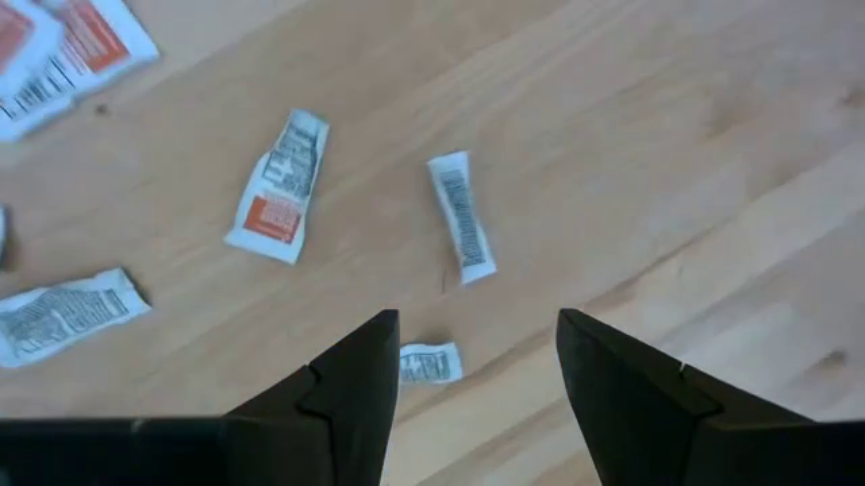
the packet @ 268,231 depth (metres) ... 0.182
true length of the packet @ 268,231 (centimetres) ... 6.1
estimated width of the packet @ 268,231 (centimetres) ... 2.3
